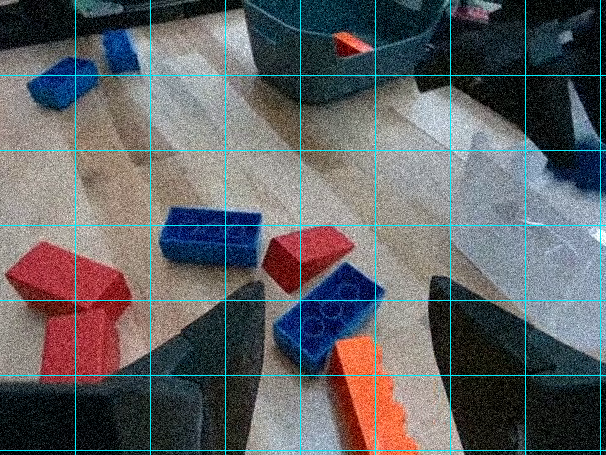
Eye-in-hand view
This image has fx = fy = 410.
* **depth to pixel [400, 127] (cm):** 41.1
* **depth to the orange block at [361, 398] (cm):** 19.4
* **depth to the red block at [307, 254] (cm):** 26.6
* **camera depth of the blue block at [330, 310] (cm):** 24.4
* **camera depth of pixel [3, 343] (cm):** 23.4
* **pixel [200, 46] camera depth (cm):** 51.2
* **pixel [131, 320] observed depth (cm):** 24.9
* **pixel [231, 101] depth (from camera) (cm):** 42.7
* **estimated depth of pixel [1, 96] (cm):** 41.2
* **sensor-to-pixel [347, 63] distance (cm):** 39.9
